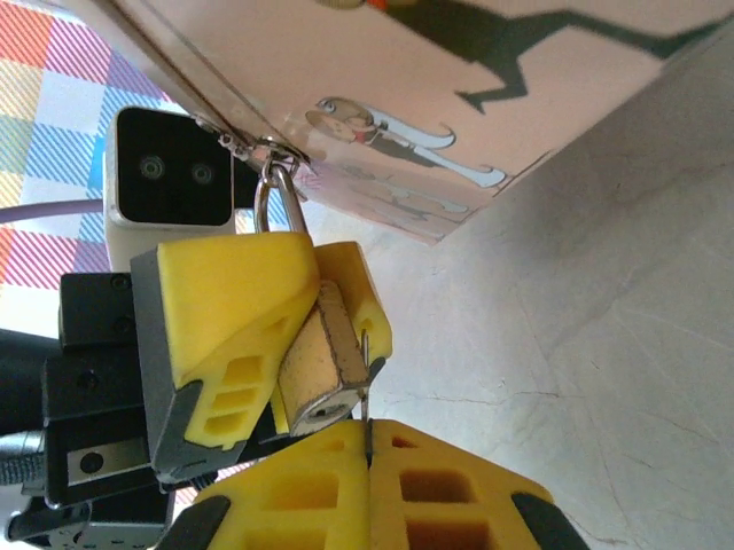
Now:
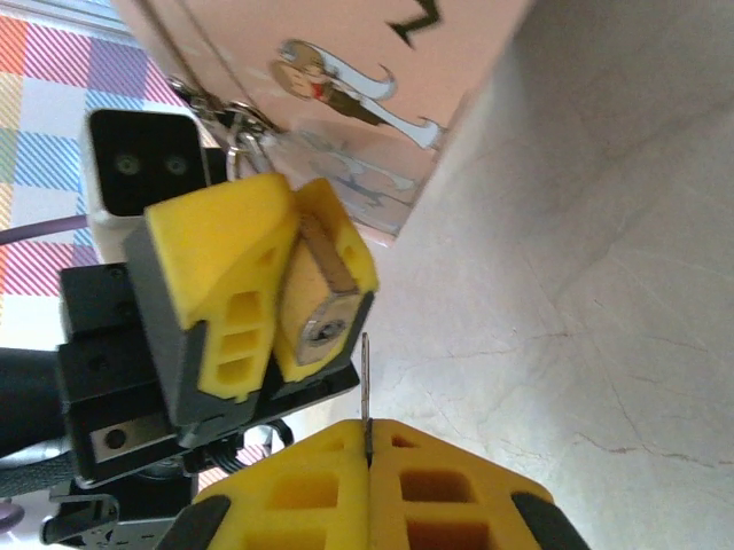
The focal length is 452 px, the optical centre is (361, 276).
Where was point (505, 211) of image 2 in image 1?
[503, 248]
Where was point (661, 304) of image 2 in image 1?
[665, 377]
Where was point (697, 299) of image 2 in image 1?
[709, 379]
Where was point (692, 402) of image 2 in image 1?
[695, 501]
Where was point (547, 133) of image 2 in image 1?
[554, 168]
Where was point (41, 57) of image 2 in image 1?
[64, 52]
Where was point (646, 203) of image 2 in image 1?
[656, 259]
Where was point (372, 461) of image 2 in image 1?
on the gripper
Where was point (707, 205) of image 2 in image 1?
[726, 270]
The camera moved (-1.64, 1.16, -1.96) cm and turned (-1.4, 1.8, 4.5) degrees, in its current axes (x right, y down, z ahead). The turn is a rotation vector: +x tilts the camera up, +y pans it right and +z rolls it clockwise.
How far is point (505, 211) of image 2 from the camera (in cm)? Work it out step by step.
Same point in image 1: (503, 248)
Lens distortion: small
Without the rotation = (503, 248) rotated by (1.4, -1.8, -4.5) degrees = (485, 227)
Shift in x = 485 - 505 = -20 px
Pixels from centre = 485 - 361 = 124 px
Depth = (focal length × move right - pixels from centre × move ahead) / shift = (452 × (-1.64) - 124 × (-1.96)) / (-20) = (-741.28 - (-243.04)) / (-20) = -498.24 / (-20) = 24.9 cm
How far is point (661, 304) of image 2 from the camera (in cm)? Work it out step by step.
Same point in image 1: (665, 377)
Lens distortion: small
Without the rotation = (665, 377) rotated by (1.4, -1.8, -4.5) degrees = (650, 341)
Shift in y = 341 - 304 = 37 px
Pixels from centre = 341 - 276 = 65 px
Depth = (focal length × move down - pixels from centre × move ahead) / shift = (452 × 1.16 - 65 × (-1.96)) / 37 = (524.32 - (-127.4)) / 37 = 651.72 / 37 = 17.6 cm
